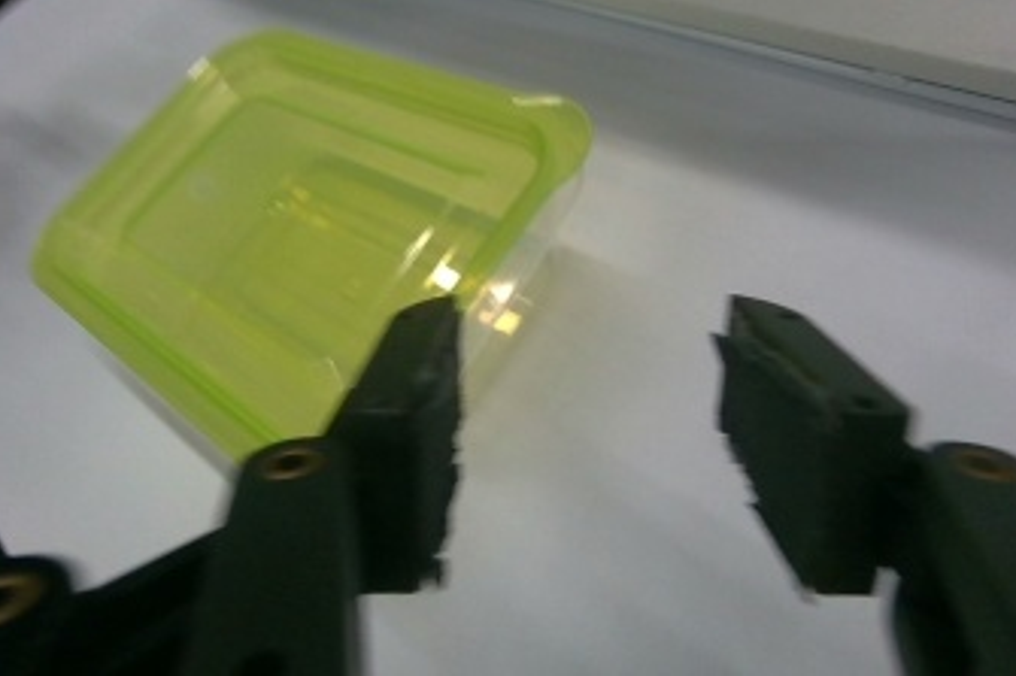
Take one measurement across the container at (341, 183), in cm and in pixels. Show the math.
True span ~ 11.4 cm
Edges: (172, 404), (469, 80)
Apparent span = sqrt((469 - 172)**2 + (404 - 80)**2) = 440 px
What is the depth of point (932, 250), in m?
0.173
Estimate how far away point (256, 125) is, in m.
0.223
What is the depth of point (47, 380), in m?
0.243
